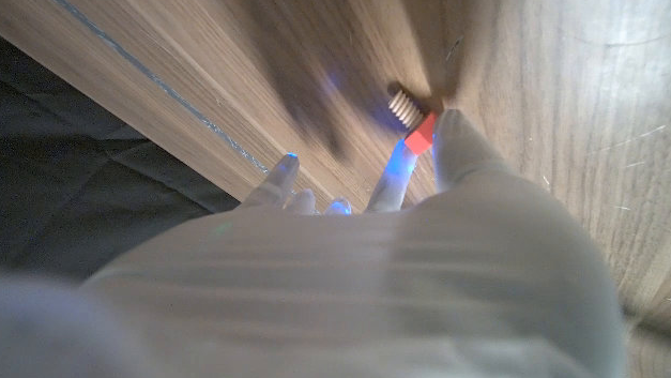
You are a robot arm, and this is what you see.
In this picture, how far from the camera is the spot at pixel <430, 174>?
197 mm
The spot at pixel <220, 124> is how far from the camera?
286 mm
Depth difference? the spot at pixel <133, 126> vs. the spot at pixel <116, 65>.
163 mm
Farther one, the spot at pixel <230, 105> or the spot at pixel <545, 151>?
The spot at pixel <230, 105>
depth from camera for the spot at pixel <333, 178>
278 mm
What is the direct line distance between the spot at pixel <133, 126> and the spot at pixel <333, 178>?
404 mm
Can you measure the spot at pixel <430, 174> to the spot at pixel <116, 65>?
353 mm
